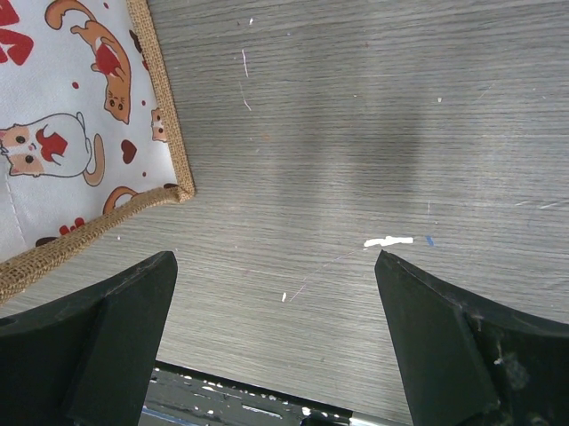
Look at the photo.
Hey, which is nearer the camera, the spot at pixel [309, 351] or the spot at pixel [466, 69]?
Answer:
the spot at pixel [466, 69]
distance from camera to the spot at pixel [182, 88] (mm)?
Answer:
247 mm
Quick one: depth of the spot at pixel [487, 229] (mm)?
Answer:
209 mm
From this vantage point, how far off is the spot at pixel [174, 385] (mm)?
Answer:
346 mm
